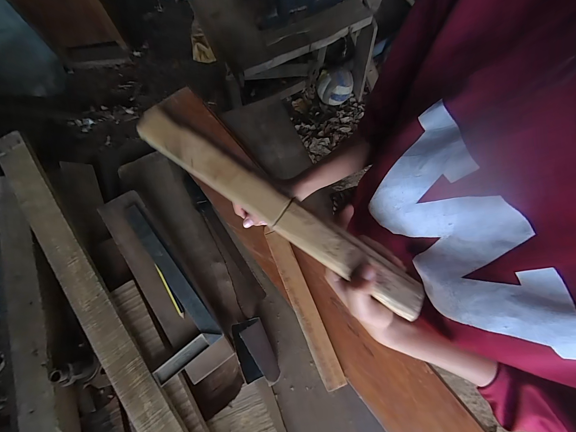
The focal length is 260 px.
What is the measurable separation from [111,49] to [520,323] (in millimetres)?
2163

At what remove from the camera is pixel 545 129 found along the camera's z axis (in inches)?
6.11

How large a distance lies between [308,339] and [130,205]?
0.42m

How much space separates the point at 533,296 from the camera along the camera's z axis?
18.2 cm

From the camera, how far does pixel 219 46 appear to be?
1008mm

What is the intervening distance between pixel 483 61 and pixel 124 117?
1.83 meters

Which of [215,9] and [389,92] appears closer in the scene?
[389,92]

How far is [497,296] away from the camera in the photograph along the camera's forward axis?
0.657 ft

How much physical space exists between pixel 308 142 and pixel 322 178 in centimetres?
115.0

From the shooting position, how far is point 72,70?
5.302ft

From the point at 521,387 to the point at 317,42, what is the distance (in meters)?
1.11

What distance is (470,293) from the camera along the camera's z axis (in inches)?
8.56

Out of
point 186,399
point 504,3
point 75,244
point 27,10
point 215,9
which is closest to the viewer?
point 504,3

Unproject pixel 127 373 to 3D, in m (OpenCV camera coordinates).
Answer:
(-0.258, 0.254, 0.423)

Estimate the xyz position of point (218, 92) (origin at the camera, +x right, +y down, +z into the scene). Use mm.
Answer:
(-414, -739, 1570)

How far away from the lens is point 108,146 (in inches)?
60.33

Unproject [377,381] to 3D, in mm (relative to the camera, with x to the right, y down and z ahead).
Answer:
(160, 297, 475)

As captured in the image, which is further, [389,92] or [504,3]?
[389,92]

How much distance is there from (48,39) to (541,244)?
217.1 centimetres

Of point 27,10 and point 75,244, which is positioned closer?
point 75,244

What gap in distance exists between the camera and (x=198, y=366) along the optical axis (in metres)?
0.43

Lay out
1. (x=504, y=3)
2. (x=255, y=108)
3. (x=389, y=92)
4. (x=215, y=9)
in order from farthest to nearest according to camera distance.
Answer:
(x=215, y=9) → (x=255, y=108) → (x=389, y=92) → (x=504, y=3)

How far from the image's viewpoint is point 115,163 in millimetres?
1507
